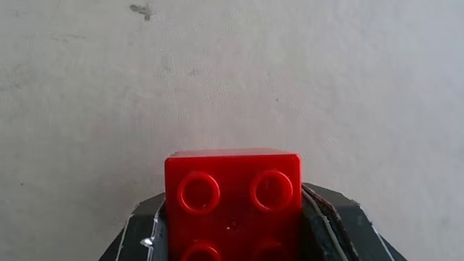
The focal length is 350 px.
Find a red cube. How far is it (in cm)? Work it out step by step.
Position in the image: (234, 200)
Edges: (168, 220), (300, 216)
Apparent size = sqrt((300 - 168)**2 + (220 - 216)**2) = 132 px
Physical size ~ 3.0 cm
Distance = focal length * physical size / apparent size = 350 * 3.0 / 132 = 8.0 cm
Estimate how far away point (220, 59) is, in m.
0.120
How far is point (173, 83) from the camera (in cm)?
11.8
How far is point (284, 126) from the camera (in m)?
0.121
